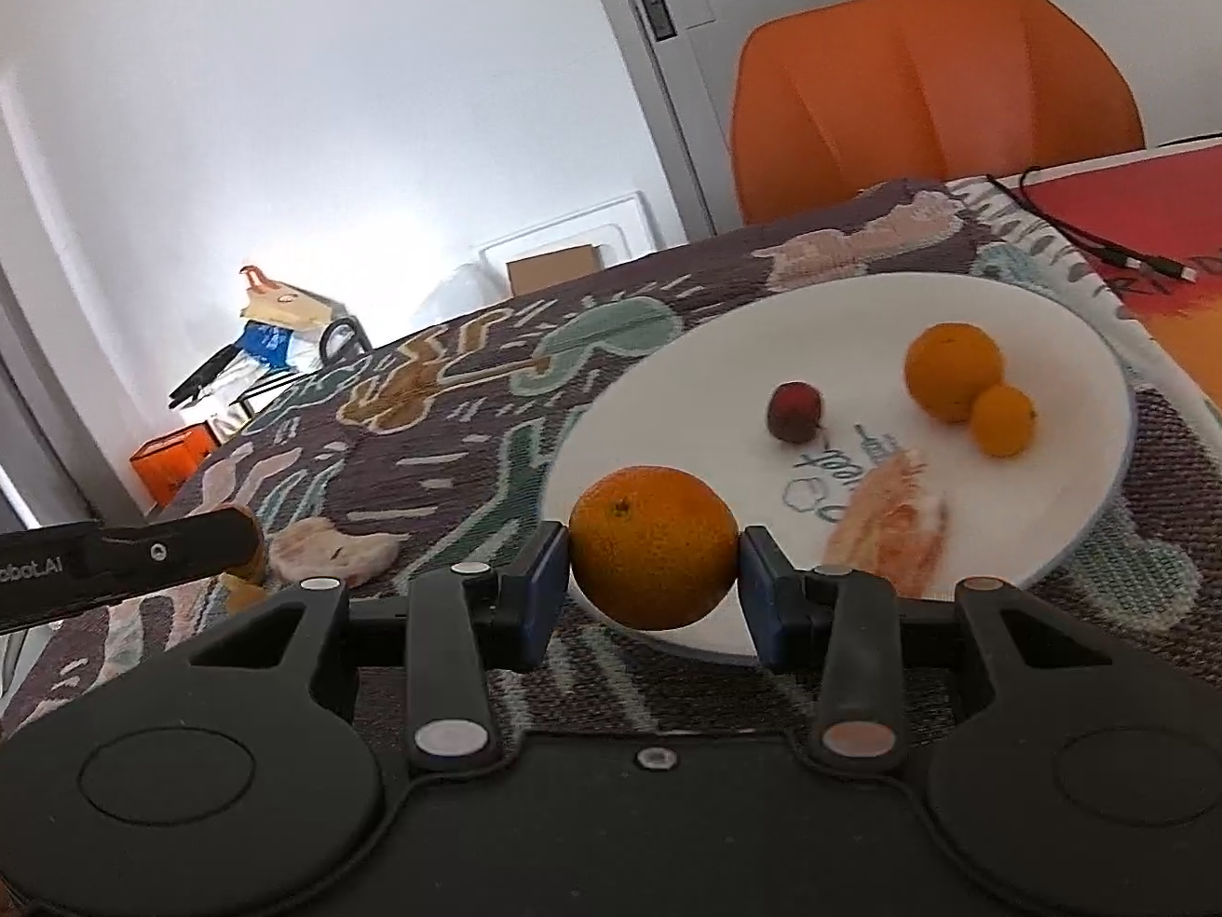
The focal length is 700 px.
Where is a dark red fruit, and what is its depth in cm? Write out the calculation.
Location: (795, 409)
Edge pixels: (787, 443), (802, 382)
Size in the image = √((802 − 787)² + (443 − 382)²) = 63 px
True size ≈ 2.5 cm
Distance = focal length × true size ÷ size in the image = 700 × 2.5 ÷ 63 = 27.8 cm
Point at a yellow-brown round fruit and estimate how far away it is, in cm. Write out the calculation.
Location: (650, 531)
Edge pixels: (653, 466), (653, 630)
Size in the image = 630 − 466 = 164 px
True size ≈ 3.1 cm
Distance = focal length × true size ÷ size in the image = 700 × 3.1 ÷ 164 = 13.2 cm
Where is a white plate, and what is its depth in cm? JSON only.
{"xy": [692, 405], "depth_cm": 29.6}
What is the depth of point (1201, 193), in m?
0.357
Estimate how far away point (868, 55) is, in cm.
71.5
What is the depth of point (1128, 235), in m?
0.345
